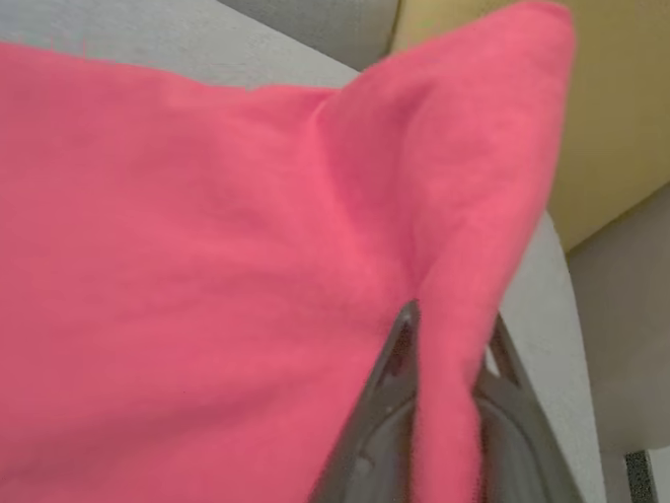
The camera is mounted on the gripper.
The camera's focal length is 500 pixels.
distance camera the surface at [646, 115]
Roughly is fine. Answer in a sentence. I'd estimate 40 cm.
distance camera the surface at [620, 108]
Roughly is fine. Answer in a sentence. I'd estimate 40 cm.
distance camera the surface at [658, 200]
Roughly is fine. Answer in a sentence. I'd estimate 49 cm.
distance camera the surface at [666, 156]
Roughly is fine. Answer in a sentence. I'd estimate 43 cm.
distance camera the surface at [559, 315]
Roughly is fine. Answer in a sentence. I'd estimate 33 cm.
